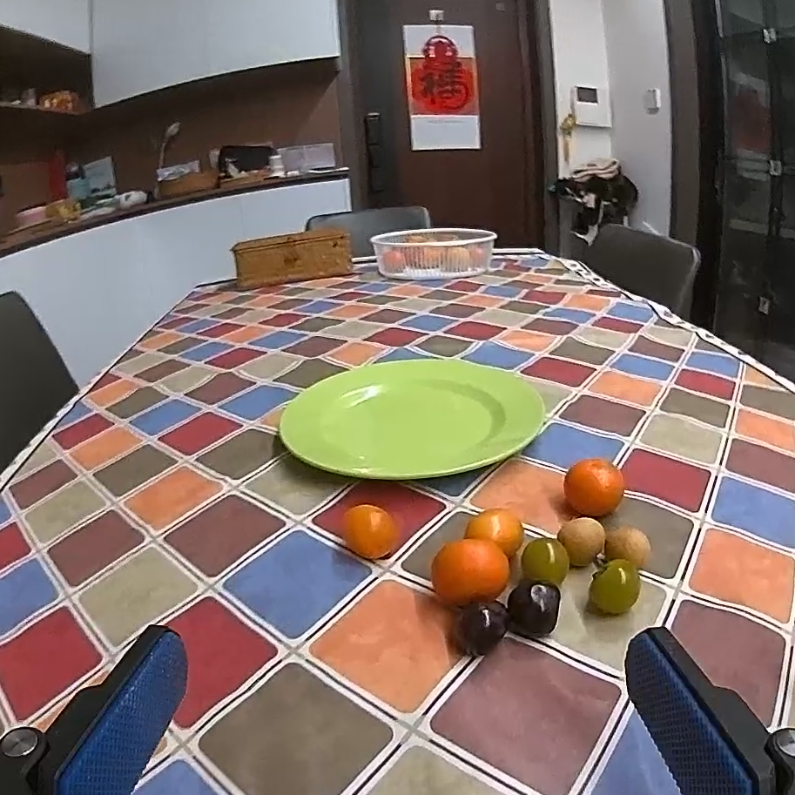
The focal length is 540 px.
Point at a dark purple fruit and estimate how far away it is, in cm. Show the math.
Location: (535, 603)
Endpoints: (531, 637), (535, 582)
Size in pixels = sqrt((535 - 531)^2 + (637 - 582)^2) = 55 px
True size: about 2.7 cm
Distance = focal length * true size / size in pixels = 540 * 2.7 / 55 = 26.5 cm
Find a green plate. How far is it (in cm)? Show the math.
Location: (414, 419)
Endpoints: (279, 426), (544, 412)
Size in pixels = sqrt((544 - 279)^2 + (426 - 412)^2) = 265 px
True size: about 21.7 cm
Distance = focal length * true size / size in pixels = 540 * 21.7 / 265 = 44.2 cm
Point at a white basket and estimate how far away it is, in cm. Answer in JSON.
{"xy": [414, 254], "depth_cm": 97.4}
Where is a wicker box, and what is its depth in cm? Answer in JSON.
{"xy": [313, 254], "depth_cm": 105.6}
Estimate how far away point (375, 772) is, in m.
0.20
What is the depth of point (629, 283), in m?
0.88
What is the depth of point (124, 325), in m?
1.71
